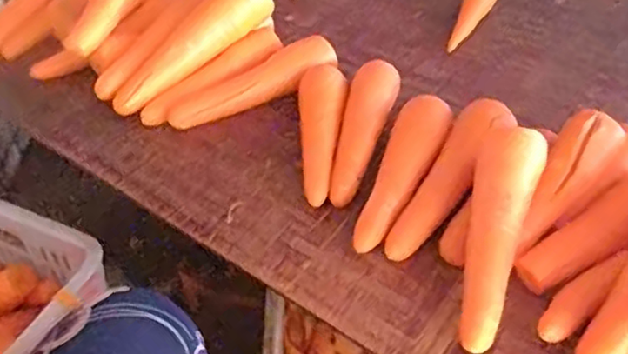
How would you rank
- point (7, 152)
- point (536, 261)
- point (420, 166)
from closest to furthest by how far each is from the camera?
point (536, 261) → point (420, 166) → point (7, 152)

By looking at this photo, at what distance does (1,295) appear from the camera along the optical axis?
0.702 meters

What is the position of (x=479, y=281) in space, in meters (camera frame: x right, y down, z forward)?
(0.129, 0.081, 0.487)

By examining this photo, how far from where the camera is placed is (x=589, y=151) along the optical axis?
1.788 ft

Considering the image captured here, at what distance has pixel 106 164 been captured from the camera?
0.634 meters

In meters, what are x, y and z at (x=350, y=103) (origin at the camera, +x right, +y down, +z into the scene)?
(0.038, -0.075, 0.647)

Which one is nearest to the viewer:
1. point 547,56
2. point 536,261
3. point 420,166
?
point 536,261

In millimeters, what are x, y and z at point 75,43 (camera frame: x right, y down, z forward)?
(-249, -140, 655)

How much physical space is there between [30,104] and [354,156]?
0.657 metres

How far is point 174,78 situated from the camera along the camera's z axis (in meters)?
0.682

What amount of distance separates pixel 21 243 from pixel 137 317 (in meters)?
0.412

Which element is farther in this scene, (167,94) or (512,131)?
(167,94)

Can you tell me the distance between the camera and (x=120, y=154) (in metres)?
0.643

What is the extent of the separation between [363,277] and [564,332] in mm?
163

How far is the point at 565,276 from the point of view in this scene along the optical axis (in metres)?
0.517

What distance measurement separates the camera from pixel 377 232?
1.809ft

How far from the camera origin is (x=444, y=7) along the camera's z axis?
2.806 ft

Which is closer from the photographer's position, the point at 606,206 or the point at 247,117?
the point at 606,206

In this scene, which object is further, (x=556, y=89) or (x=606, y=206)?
(x=556, y=89)

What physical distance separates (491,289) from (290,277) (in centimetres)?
16.6

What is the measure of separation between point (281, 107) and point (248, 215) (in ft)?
0.511

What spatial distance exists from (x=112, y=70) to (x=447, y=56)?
398 mm

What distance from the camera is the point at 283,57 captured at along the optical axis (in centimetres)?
69.0
